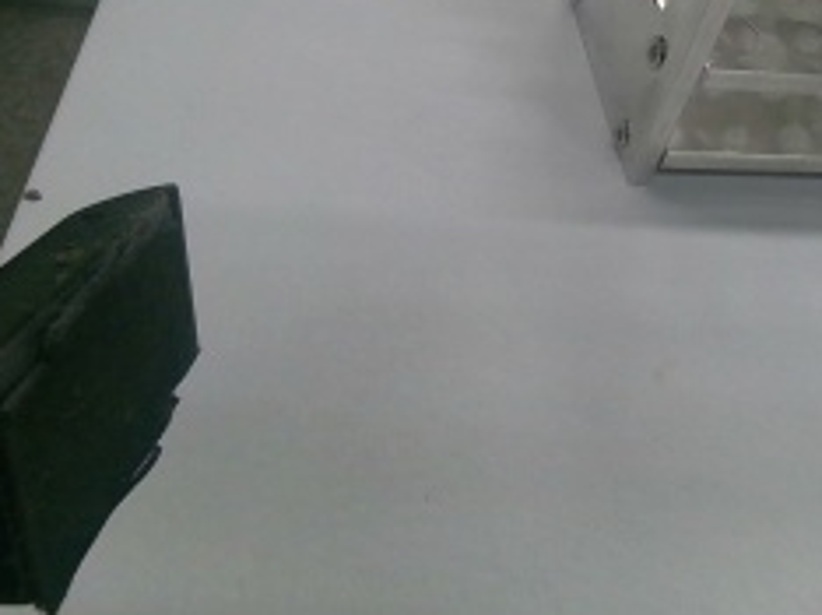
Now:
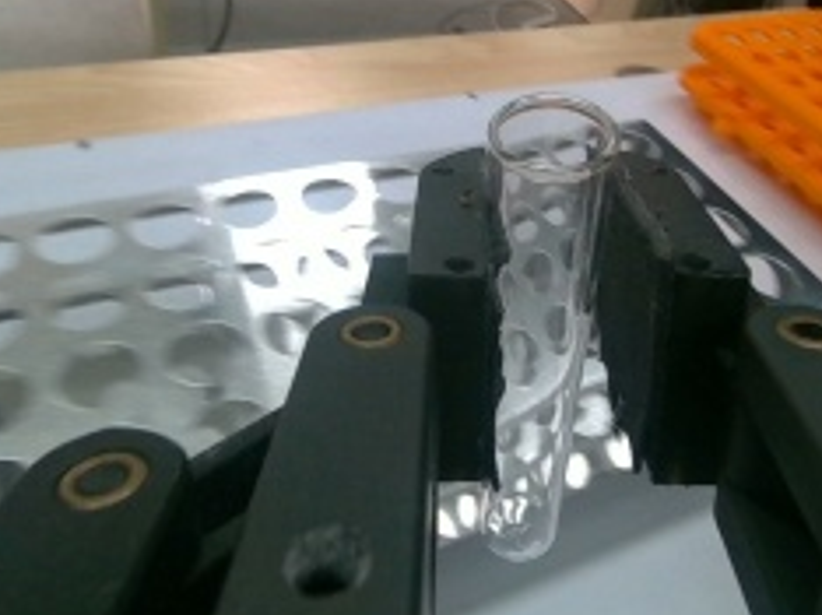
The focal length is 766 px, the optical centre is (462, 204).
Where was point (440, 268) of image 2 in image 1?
on the gripper
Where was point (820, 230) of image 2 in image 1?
out of view
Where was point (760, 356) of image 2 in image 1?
on the gripper
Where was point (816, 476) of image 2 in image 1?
on the gripper
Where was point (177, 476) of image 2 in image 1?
on the gripper
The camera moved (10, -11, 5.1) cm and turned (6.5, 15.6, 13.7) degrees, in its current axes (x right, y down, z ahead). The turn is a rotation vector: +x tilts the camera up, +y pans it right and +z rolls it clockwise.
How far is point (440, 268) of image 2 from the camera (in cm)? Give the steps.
Match in image 1: it moves with the camera, so can't triangulate
Depth by eye ≈ 8.2 cm
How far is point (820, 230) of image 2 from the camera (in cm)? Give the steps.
Match in image 1: out of view, so can't triangulate
Depth by eye ≈ 38.6 cm
